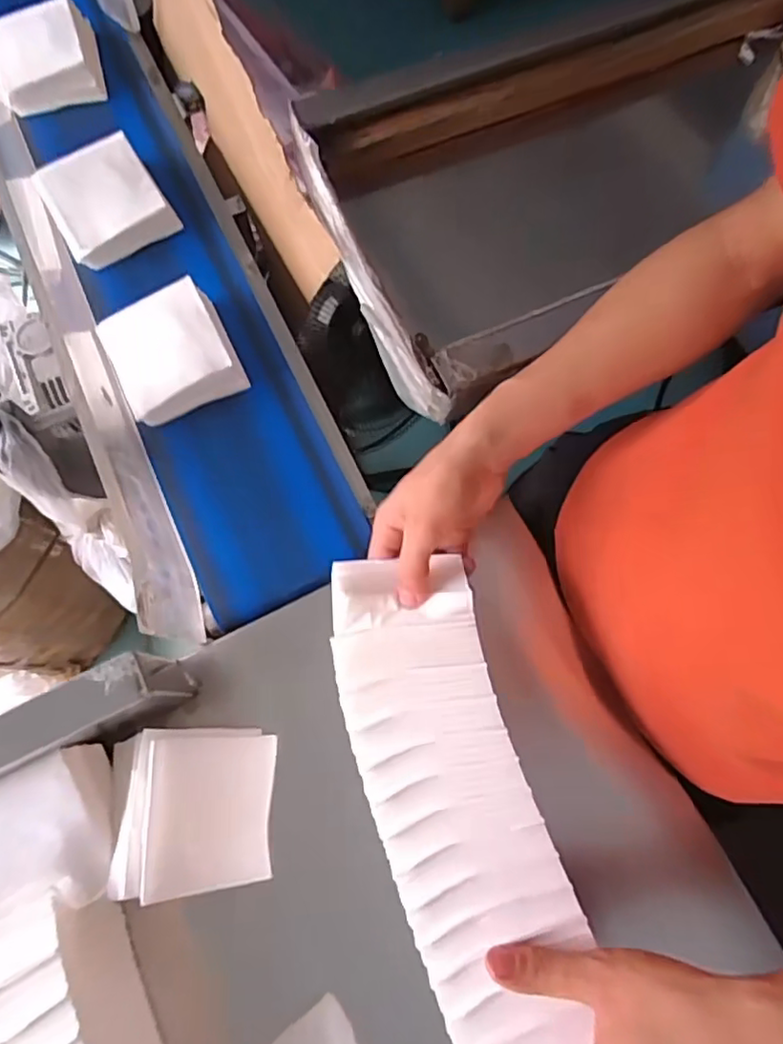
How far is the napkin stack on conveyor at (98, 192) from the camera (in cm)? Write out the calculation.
Endpoints: (77, 150), (133, 254)
Physical span ≈ 11.1 cm
Span in the image = √((133 − 77)² + (254 − 150)²) = 118 px
Focal length ≈ 610 px
Depth = focal length × physical span / span in the image = 610 × 11.1 / 118 = 57.4 cm
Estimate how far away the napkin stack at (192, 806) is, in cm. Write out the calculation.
Endpoints: (191, 729), (191, 896)
Physical span ≈ 11.4 cm
Span in the image = 896 − 729 = 167 px
Depth = focal length × physical span / span in the image = 610 × 11.4 / 167 = 41.6 cm
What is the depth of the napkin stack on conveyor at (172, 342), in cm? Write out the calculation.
Endpoints: (146, 296), (198, 408)
Physical span ≈ 10.7 cm
Span in the image = √((198 − 146)² + (408 − 296)²) = 123 px
Depth = focal length × physical span / span in the image = 610 × 10.7 / 123 = 53.1 cm
